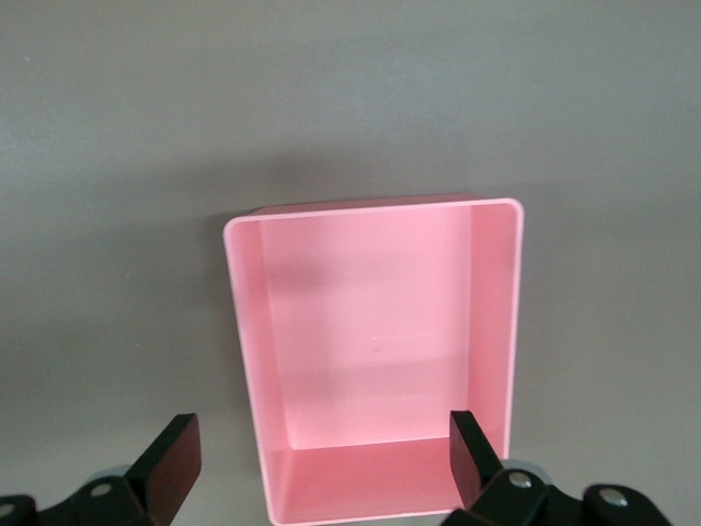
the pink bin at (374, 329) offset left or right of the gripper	Right 4 centimetres.
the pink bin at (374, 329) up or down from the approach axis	Down.
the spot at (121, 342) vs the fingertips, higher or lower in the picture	Higher.
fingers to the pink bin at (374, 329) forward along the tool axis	31 centimetres.
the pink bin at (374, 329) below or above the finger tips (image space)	Above.
